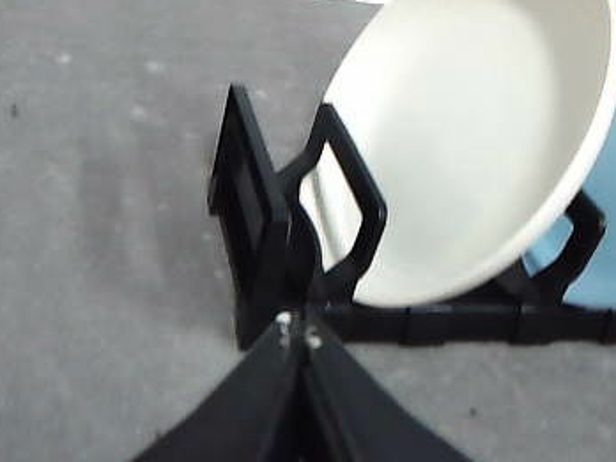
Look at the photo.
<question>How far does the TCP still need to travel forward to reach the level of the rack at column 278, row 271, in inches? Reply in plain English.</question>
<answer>Around 8.1 inches forward.</answer>
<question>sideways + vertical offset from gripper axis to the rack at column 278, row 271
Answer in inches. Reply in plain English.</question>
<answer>You'd move 0.4 inches left and 3.6 inches down.</answer>
